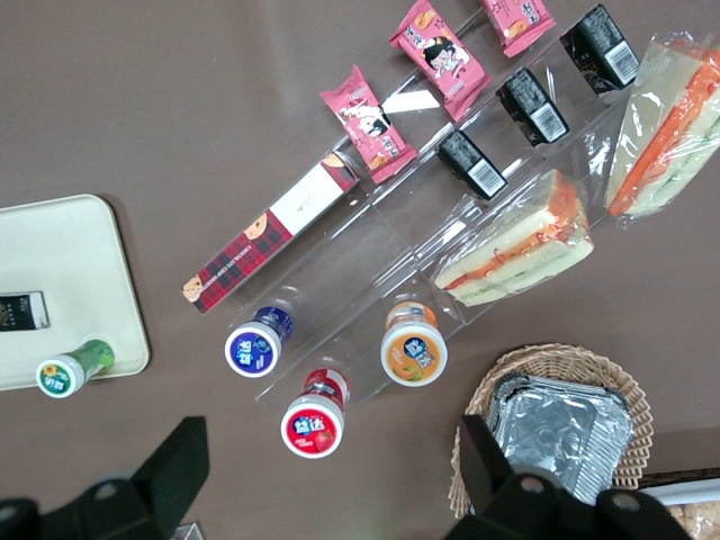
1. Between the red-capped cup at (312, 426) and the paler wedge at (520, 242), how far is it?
236 millimetres.
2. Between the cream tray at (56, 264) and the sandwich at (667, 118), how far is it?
745 millimetres.
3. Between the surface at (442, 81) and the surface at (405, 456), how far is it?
507 millimetres.
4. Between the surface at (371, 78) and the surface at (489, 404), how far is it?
446 millimetres.
